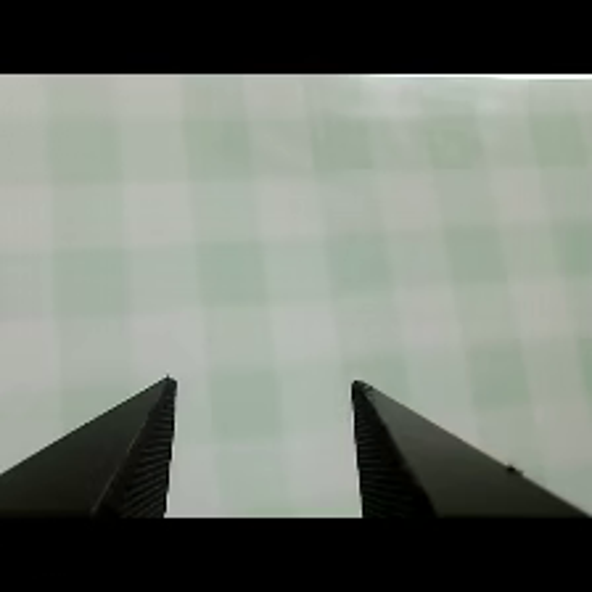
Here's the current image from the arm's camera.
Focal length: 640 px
Guess how far the spot at pixel (x=247, y=424) is from the lens. Measure in centimetres. Roughly is fine. Format: JSON
=> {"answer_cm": 34}
Guess how far the spot at pixel (x=62, y=273) is from the lens. Measure in centimetres. Roughly is fine. Format: JSON
=> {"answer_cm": 34}
Guess how far the spot at pixel (x=418, y=376) is from the lens. Measure in centimetres. Roughly is fine. Format: JSON
=> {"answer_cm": 37}
Guess how far the spot at pixel (x=130, y=149) is from the lens. Measure in centimetres. Roughly is fine. Format: JSON
=> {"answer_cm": 36}
